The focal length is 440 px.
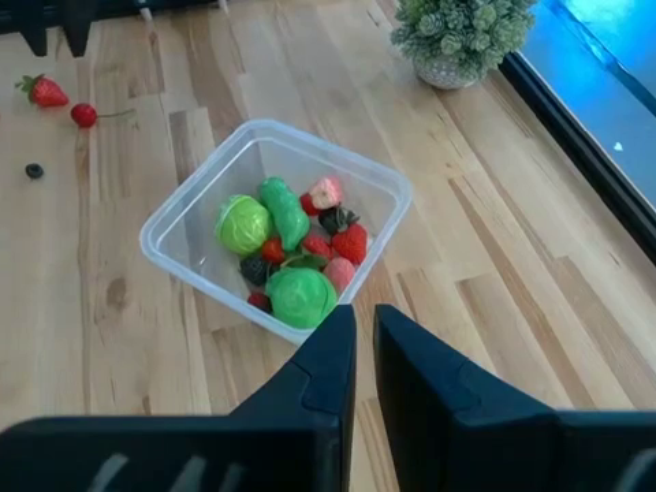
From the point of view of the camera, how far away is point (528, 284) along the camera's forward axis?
0.41m

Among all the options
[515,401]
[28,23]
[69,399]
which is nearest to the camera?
[515,401]

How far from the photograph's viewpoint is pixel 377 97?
1.808 ft

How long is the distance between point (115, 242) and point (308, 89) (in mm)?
296

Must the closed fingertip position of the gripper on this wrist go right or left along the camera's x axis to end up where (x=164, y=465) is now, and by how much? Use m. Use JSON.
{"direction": "left", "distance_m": 0.022}

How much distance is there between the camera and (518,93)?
1.843ft

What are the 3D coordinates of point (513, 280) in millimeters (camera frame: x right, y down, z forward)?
(169, 32, 409)

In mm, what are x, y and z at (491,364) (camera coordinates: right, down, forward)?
(134, 97, 365)

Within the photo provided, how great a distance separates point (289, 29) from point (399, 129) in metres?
0.25

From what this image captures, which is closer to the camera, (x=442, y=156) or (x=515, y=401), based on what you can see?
(x=515, y=401)

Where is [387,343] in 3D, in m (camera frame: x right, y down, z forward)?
(0.012, 0.019, 0.089)

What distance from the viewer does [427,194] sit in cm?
46.3

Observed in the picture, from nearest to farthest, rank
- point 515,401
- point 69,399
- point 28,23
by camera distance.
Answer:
point 515,401
point 69,399
point 28,23

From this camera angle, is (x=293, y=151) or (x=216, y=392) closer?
(x=216, y=392)

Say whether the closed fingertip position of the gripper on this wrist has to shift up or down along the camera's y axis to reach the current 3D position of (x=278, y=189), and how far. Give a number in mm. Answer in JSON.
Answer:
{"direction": "up", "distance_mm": 71}

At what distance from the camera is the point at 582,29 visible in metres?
2.21

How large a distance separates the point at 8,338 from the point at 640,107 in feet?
7.68

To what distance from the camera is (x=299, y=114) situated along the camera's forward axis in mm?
531

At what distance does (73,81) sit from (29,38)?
147mm

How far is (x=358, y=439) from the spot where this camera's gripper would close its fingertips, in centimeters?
25.6

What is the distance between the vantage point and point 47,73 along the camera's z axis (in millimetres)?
564

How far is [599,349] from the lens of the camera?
1.230 ft

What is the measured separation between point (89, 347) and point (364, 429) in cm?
23.2

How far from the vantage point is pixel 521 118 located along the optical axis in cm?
53.6

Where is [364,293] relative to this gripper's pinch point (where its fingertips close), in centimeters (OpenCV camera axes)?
(2.3, 2.3, 28.8)

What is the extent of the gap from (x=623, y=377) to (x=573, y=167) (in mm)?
235

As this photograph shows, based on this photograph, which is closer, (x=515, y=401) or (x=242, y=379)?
(x=515, y=401)
